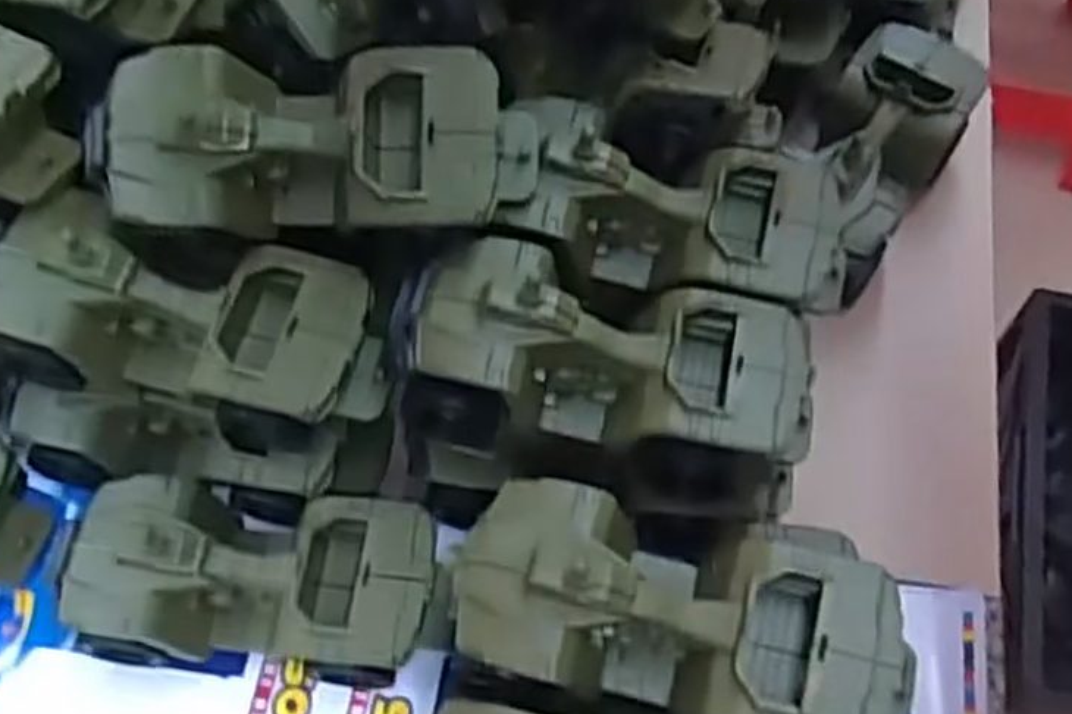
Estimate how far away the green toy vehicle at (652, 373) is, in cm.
48.4
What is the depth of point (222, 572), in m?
0.483
